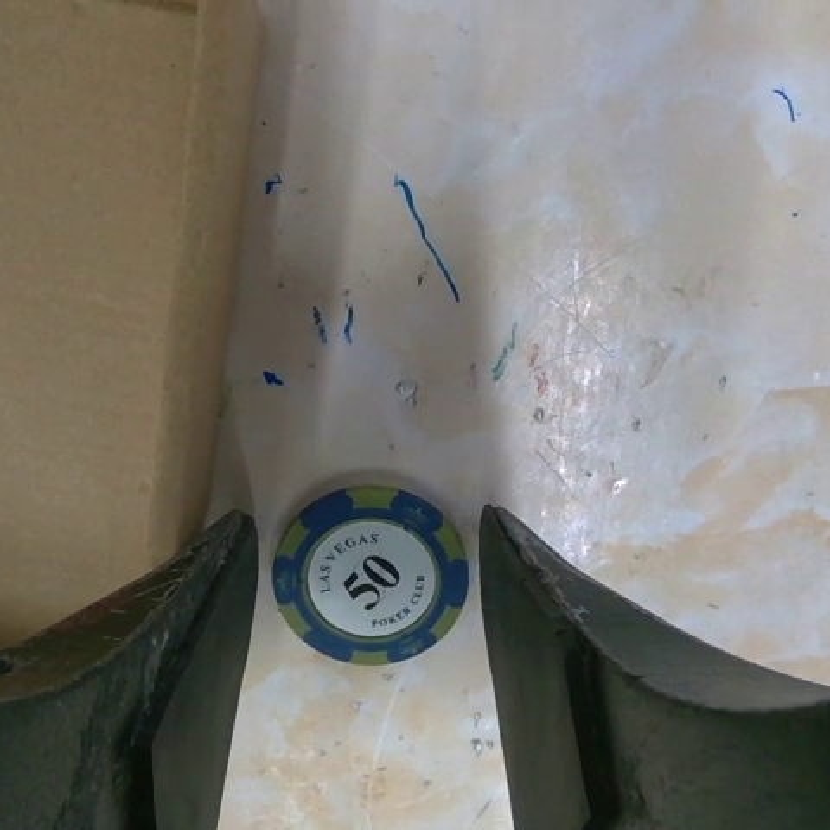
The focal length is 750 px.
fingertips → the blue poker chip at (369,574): 1.1 cm.
